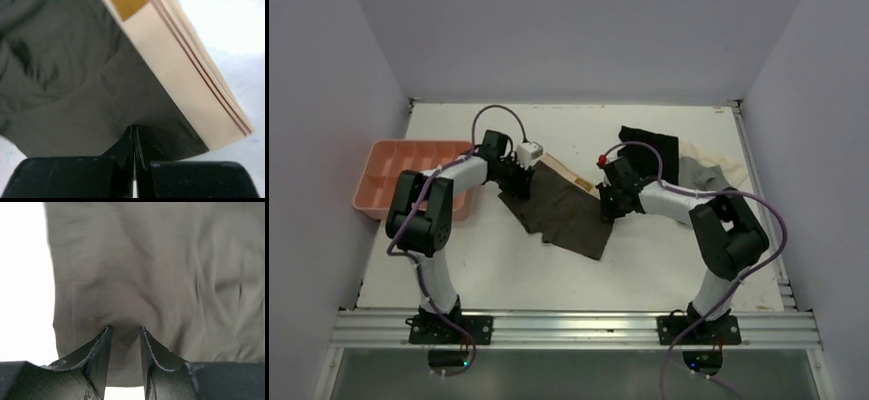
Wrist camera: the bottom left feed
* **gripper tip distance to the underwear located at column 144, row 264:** 6 cm.
